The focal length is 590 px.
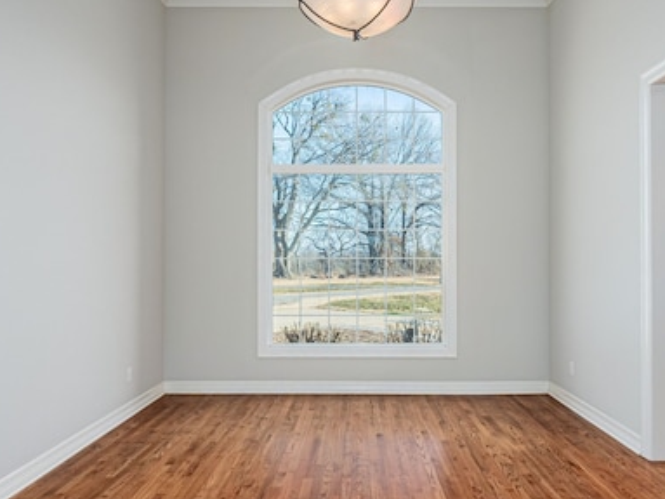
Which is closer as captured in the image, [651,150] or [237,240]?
[651,150]

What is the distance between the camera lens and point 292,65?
5.52 meters

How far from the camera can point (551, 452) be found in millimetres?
3673

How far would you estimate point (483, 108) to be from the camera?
5452mm

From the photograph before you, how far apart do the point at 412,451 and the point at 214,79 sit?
147 inches

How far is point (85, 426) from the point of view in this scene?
155 inches

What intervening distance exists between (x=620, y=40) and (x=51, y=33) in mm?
3611

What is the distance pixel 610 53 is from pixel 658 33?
27.6 inches

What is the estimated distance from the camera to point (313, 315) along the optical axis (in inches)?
221

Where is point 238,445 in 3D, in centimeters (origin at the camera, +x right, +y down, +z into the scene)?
(-62, 130, 391)

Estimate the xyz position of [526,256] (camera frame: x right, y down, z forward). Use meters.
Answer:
(1.80, 0.07, 5.39)

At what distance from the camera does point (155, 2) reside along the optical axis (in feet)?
17.5

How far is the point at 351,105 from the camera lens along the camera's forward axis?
18.6 ft

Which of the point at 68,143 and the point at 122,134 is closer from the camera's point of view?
the point at 68,143

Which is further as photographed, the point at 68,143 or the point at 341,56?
the point at 341,56

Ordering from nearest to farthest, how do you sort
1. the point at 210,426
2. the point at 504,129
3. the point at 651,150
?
the point at 651,150, the point at 210,426, the point at 504,129

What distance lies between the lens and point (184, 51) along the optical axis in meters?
5.56

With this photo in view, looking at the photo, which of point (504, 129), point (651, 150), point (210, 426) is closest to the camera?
point (651, 150)

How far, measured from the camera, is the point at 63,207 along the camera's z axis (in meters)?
3.65

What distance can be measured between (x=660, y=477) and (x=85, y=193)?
3890 millimetres

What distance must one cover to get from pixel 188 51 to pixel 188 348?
9.00 feet

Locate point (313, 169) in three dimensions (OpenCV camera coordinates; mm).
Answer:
(-175, -757, 5640)

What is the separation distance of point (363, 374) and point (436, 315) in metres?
0.88
